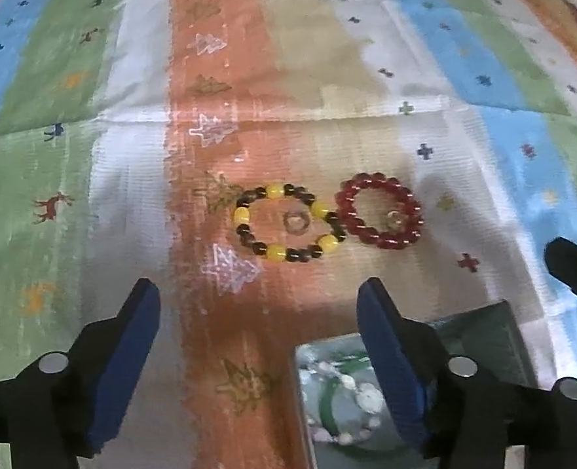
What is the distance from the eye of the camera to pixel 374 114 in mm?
372

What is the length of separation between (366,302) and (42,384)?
0.087 metres

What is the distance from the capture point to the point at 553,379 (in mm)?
252

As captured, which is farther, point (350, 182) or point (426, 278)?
point (350, 182)

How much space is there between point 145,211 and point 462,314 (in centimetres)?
23.2

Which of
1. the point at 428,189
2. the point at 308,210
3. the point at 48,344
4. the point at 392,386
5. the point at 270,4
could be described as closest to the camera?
the point at 392,386

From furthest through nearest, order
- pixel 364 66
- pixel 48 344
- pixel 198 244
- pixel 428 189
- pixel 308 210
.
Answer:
pixel 364 66, pixel 428 189, pixel 308 210, pixel 198 244, pixel 48 344

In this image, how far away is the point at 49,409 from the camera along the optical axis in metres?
0.063

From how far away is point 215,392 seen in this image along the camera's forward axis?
0.233 metres

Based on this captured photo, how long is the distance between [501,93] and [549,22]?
0.366m

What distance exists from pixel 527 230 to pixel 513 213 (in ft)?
0.072

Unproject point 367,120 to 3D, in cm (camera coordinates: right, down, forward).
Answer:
(7.7, -10.6, 36.7)

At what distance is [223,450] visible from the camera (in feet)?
0.706

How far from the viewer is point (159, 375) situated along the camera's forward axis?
232 mm

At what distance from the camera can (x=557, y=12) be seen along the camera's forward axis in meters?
0.609

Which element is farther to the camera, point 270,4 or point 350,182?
point 270,4

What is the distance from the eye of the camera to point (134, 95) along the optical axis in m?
0.349

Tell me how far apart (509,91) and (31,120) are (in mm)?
547

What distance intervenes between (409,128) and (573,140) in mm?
249

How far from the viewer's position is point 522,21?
1.802 feet

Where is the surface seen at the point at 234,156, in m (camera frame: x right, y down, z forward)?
(-0.045, -0.065, 0.331)

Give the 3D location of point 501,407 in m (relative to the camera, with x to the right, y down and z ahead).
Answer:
(0.043, 0.036, 0.068)

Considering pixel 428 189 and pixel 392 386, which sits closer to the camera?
pixel 392 386
